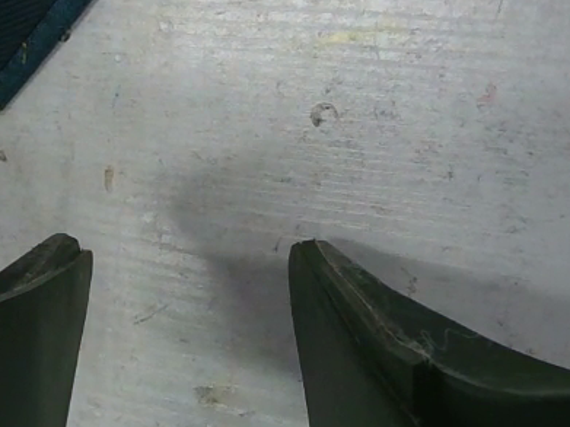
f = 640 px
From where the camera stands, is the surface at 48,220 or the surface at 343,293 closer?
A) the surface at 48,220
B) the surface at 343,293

B

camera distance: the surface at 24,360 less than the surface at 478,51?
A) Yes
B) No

A

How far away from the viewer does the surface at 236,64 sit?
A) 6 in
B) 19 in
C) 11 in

A

